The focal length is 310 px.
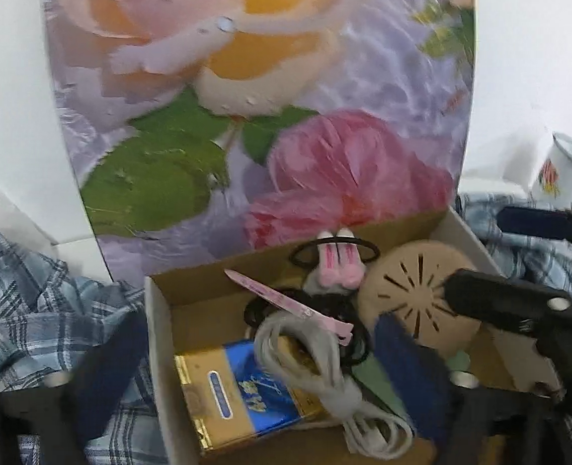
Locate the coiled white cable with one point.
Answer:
(312, 363)

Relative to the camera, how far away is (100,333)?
0.168m

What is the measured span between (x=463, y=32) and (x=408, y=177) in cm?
12.6

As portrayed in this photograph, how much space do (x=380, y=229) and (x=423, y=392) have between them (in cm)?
15.7

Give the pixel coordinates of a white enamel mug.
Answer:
[569, 172]

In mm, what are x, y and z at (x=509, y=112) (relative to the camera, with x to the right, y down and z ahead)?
(299, -155, 306)

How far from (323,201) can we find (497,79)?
0.911 feet

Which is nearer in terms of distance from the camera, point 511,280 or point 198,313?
point 511,280

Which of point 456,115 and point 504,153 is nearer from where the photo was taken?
point 456,115

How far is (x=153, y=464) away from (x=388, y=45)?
0.297m

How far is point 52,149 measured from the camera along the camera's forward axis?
189 millimetres

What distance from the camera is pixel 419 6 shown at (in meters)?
0.152

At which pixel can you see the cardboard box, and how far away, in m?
[161, 343], 0.153 m

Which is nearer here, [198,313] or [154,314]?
[154,314]

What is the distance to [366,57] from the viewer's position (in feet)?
0.549

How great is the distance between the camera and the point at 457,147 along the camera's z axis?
21.9 centimetres

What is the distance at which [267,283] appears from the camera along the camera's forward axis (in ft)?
0.706

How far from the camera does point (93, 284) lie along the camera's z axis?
20.9cm

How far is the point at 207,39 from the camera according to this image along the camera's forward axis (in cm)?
14.2

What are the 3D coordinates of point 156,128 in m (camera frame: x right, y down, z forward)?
(-0.075, -0.061, 0.162)
